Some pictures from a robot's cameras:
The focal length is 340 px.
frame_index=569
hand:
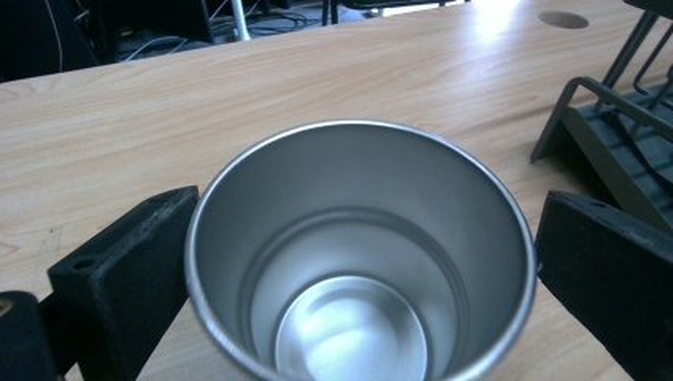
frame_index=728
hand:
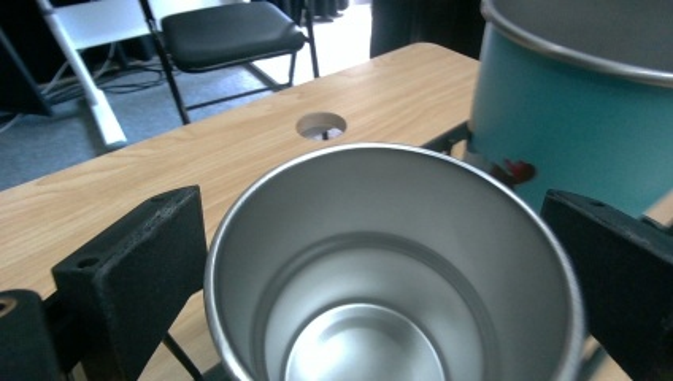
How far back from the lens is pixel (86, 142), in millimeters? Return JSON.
{"answer_mm": 1313}

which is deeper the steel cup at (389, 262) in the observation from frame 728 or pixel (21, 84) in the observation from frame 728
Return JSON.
{"answer": "pixel (21, 84) in the observation from frame 728"}

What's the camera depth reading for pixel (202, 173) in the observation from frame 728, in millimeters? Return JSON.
{"answer_mm": 288}

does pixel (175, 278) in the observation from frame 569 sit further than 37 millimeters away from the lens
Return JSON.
{"answer": true}

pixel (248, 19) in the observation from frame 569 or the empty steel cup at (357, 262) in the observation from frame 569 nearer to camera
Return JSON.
{"answer": "empty steel cup at (357, 262) in the observation from frame 569"}

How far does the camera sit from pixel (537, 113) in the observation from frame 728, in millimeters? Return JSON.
{"answer_mm": 95}

